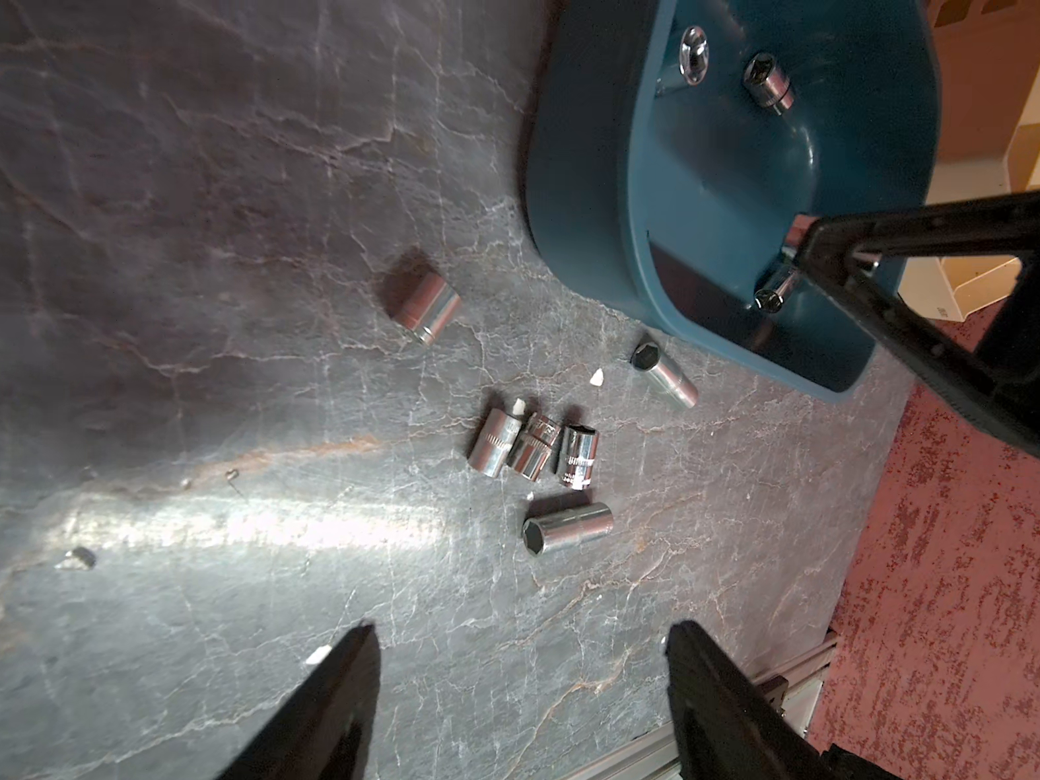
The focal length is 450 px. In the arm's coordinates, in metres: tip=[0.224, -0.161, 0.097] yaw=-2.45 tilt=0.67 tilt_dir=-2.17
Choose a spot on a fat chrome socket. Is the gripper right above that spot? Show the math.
Fat chrome socket: at (578, 450)
Going straight down, the gripper lands at: (375, 483)
Gap right in the image ≈ 0.089 m
Gap up in the image ≈ -0.007 m, after correcting for the viewing angle (in raw pixels, the point is above the landing spot)
Image right, in the arm's axes = (cos(yaw), sin(yaw)) = (cos(-2.45), sin(-2.45)) = (-0.770, -0.638)
Image up, in the arm's axes = (-sin(yaw), cos(yaw)) = (0.638, -0.770)
Move = gap right * image right + gap up * image up = 0.089 * (-0.770, -0.638) + (-0.007) * (0.638, -0.770) = (-0.073, -0.051) m
Goal = tip + move = (0.224, -0.161) + (-0.073, -0.051) = (0.151, -0.212) m
Length of the move = sqrt((-0.073)^2 + (-0.051)^2) = 0.089 m
Lined up (within 0.02 m)? 0.089 >= 0.02, so no
